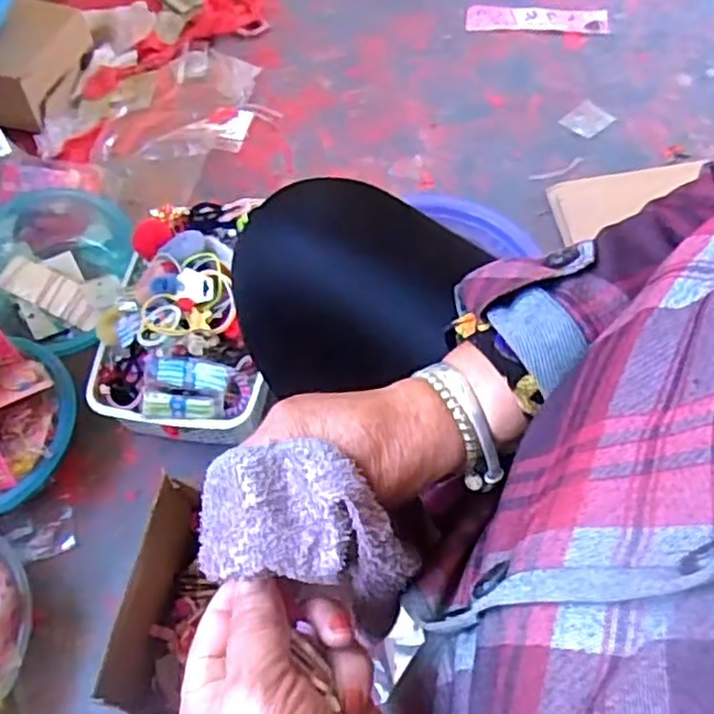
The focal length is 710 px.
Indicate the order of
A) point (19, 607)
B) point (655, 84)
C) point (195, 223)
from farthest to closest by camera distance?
point (655, 84) > point (195, 223) > point (19, 607)

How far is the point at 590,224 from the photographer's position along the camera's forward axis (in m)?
1.022

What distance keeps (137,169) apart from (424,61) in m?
0.513

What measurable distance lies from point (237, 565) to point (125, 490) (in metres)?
0.606

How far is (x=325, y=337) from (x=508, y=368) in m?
0.147

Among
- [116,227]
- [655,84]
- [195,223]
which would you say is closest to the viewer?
[195,223]

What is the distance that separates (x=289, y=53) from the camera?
1222mm

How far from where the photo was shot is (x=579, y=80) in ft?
3.750

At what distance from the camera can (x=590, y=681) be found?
0.593 feet

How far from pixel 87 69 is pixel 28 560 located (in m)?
0.807

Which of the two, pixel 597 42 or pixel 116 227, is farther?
pixel 597 42

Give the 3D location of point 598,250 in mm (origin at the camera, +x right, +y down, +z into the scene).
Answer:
(116, -51, 342)

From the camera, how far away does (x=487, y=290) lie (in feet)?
1.087

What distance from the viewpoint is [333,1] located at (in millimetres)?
1289

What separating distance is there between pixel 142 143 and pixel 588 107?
2.298 feet

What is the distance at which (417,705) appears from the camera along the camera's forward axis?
1.007 feet

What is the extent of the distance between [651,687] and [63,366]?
0.806 metres

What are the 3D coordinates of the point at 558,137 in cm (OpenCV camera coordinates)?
(30.7, -33.5, 108.6)

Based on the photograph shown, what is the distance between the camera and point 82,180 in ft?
3.453

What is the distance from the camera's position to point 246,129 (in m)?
1.144

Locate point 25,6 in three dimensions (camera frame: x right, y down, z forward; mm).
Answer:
(-514, -545, 1105)

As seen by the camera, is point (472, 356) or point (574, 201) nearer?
point (472, 356)

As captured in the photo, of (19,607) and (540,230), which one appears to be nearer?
(19,607)
